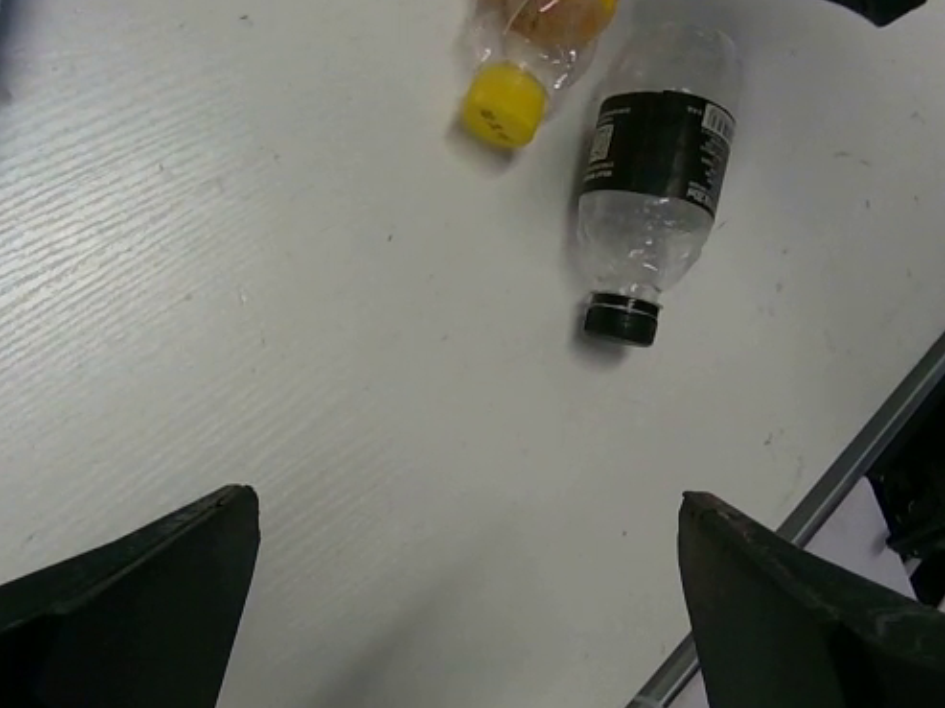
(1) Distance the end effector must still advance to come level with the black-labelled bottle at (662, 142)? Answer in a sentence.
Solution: The black-labelled bottle at (662, 142) lies ahead of the gripper tips, along the gripper axis, by 20.0 centimeters.
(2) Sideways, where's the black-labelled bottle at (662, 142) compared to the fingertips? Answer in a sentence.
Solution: With respect to the gripper tips, the lateral displacement of the black-labelled bottle at (662, 142) is 7.3 centimeters to the right.
